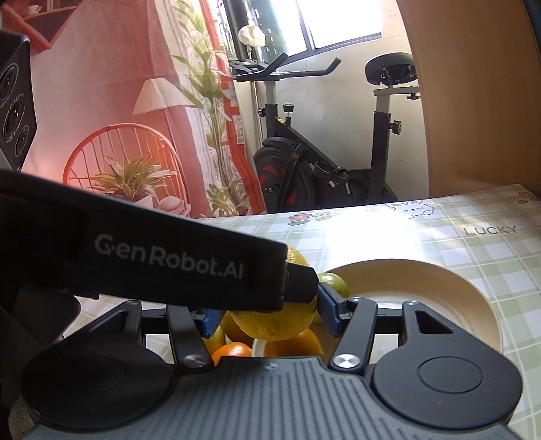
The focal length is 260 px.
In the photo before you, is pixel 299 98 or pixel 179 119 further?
pixel 299 98

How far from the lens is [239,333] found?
19.8cm

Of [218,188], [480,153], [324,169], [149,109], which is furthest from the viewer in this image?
[218,188]

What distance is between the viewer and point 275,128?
3.901 feet

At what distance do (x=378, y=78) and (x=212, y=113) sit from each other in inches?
25.41

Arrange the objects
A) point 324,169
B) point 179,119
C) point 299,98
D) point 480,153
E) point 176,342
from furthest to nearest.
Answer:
point 299,98 > point 324,169 > point 179,119 > point 480,153 > point 176,342

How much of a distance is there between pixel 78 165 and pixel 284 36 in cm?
139.8

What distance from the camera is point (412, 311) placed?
0.08 m

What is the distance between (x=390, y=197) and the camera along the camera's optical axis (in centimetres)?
95.2

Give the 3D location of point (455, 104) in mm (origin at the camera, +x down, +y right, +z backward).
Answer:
(-237, 374, -383)

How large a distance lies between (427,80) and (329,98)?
0.87m

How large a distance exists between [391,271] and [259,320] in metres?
0.16

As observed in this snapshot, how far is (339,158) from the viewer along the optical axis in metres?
1.33

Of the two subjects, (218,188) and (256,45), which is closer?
(218,188)

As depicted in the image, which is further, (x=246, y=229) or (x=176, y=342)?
(x=246, y=229)

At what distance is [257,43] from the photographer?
4.447 feet

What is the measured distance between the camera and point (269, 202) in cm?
137.1

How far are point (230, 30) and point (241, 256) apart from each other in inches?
75.51

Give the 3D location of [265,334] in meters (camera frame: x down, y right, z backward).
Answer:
(0.058, -0.002, -0.122)

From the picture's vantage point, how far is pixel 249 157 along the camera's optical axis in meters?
1.22

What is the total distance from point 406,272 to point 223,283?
0.21 metres

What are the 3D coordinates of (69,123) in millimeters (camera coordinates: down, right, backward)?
(-265, -543, -504)

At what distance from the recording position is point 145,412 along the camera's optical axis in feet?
0.12
